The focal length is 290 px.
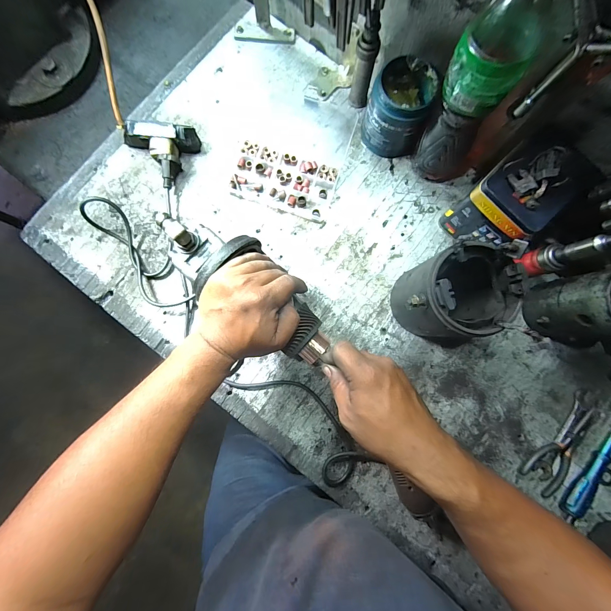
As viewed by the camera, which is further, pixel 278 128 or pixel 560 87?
pixel 278 128

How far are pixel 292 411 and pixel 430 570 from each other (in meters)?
0.315

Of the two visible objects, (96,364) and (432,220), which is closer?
(432,220)

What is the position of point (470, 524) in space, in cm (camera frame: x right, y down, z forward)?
(14.7, 19.5, 25.6)

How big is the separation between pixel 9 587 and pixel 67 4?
2.586 ft

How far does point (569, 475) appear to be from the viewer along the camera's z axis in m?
0.458

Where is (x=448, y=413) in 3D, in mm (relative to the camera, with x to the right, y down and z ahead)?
(230, 173, 461)

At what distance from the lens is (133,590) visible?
127.5 cm

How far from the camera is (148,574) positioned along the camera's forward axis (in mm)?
1323

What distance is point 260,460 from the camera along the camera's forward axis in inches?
24.37

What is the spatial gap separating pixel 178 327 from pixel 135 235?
0.171 metres

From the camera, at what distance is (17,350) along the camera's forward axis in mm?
1488

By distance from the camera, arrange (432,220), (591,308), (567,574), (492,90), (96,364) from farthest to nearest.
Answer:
(96,364)
(432,220)
(591,308)
(492,90)
(567,574)

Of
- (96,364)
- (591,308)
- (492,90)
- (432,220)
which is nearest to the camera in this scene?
(492,90)

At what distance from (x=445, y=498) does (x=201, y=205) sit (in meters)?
0.508

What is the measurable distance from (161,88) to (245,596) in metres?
0.728

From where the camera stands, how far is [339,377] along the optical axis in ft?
1.043

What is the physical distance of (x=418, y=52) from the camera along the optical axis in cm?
40.1

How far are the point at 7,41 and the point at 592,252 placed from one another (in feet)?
2.919

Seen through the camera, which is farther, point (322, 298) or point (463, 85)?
point (322, 298)

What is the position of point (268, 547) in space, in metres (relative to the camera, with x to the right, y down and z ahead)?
(-0.042, 0.271, 0.321)

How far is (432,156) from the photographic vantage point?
43.6cm

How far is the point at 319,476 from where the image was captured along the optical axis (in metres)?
0.443
